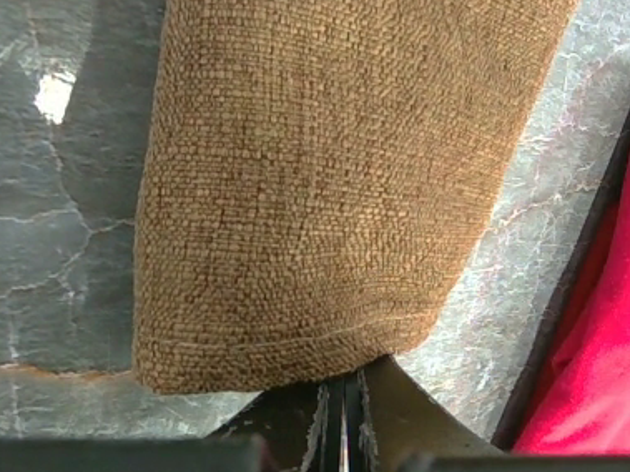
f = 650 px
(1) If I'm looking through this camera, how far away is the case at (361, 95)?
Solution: 9.4 cm
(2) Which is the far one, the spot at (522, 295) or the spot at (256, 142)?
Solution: the spot at (522, 295)
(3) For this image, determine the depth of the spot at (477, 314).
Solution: 18.8 cm
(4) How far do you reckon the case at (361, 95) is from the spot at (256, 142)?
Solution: 1.7 cm
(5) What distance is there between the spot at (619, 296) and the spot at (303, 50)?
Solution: 14.9 cm
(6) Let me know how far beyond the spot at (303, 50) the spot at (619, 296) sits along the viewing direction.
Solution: 10.6 cm
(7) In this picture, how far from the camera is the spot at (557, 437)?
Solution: 20.5 cm
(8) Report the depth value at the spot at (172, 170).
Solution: 9.0 cm
